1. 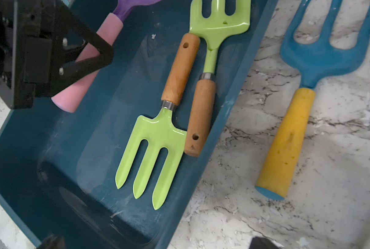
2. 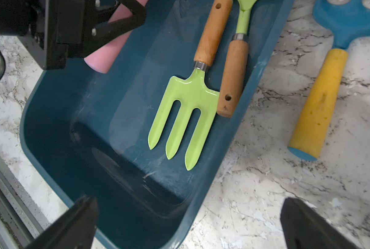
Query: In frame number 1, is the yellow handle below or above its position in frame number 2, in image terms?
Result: below
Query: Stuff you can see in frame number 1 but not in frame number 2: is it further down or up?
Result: up
